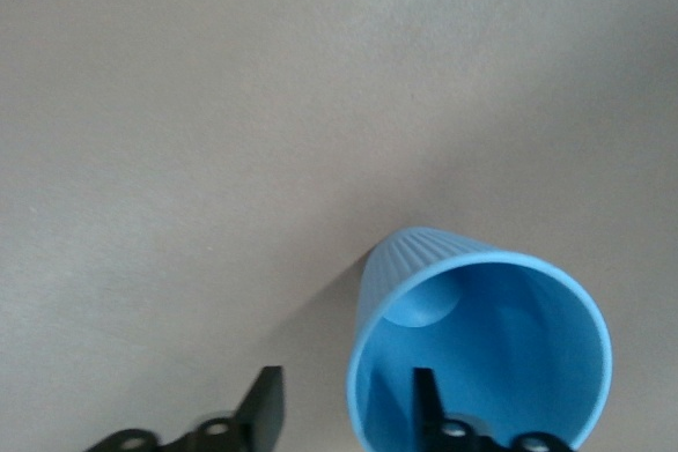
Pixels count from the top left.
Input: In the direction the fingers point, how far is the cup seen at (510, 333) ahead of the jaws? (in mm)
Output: 29 mm from the fingertips.
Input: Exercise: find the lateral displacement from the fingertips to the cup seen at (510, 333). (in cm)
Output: It's 7 cm right.
